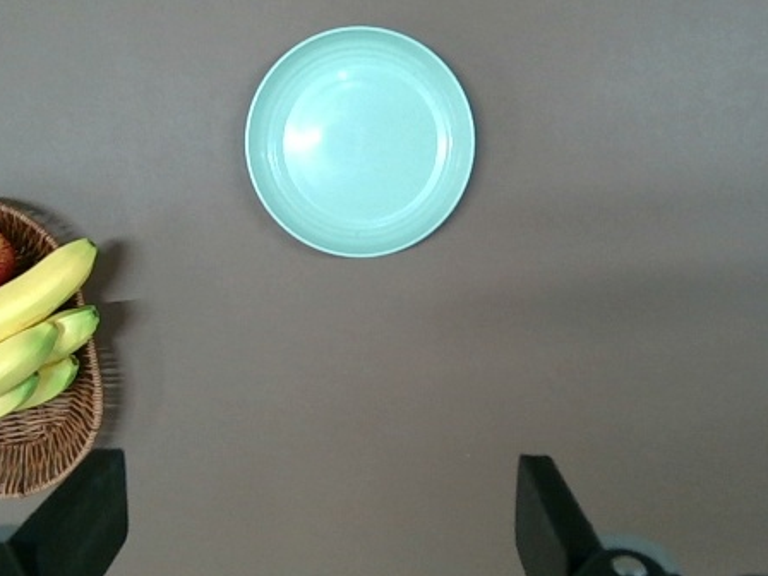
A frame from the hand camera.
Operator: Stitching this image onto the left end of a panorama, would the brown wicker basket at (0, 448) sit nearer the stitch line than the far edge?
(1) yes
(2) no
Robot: (2) no
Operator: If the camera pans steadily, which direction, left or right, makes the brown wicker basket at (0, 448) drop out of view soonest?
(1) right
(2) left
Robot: (1) right
